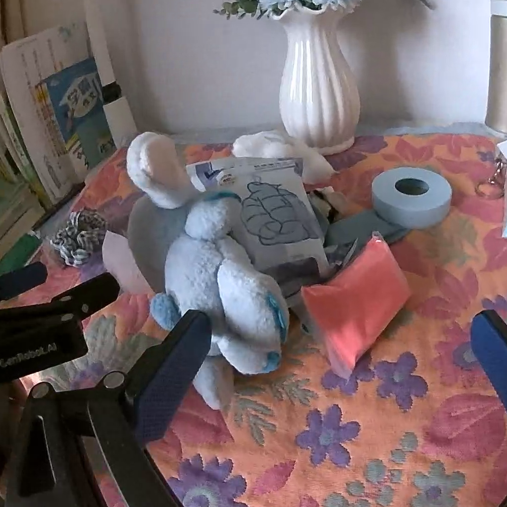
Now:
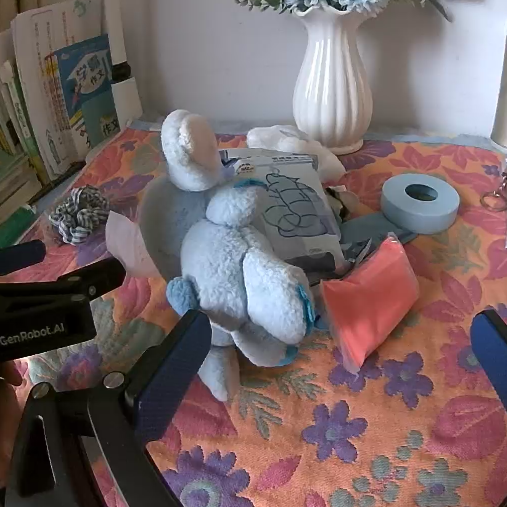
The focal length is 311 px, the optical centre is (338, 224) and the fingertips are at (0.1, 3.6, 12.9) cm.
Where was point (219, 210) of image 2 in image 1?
[195, 224]
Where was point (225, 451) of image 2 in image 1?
[222, 458]
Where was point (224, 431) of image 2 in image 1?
[222, 439]
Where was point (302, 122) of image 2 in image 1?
[289, 125]
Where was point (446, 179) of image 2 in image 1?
[439, 170]
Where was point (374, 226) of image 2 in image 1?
[364, 225]
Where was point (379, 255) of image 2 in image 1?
[364, 256]
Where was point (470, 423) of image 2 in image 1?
[468, 423]
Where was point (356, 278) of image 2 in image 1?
[339, 281]
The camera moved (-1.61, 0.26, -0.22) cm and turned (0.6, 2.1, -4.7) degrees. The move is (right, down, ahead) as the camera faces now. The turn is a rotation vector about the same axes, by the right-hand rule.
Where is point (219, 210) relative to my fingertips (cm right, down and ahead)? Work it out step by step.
Same point in image 1: (195, 224)
Lens distortion: too large to triangulate
Depth by eye ≈ 12.2 cm
Right of the camera ≈ -4.9 cm
Down from the camera ≈ -0.6 cm
Offset = (right, down, depth) − fingertips = (-4.9, -0.6, 12.2) − (0.1, 3.6, 12.9) = (-5.0, -4.2, -0.7) cm
If I closed now, would that point be between the fingertips? no
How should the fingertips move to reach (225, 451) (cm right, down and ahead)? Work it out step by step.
Same point in image 1: (222, 458)
Lens distortion: too large to triangulate
Depth by eye ≈ 11.2 cm
Right of the camera ≈ -5.5 cm
Down from the camera ≈ 10.9 cm
Offset = (right, down, depth) − fingertips = (-5.5, 10.9, 11.2) − (0.1, 3.6, 12.9) = (-5.6, 7.3, -1.7) cm
If I closed now, would that point be between the fingertips? no
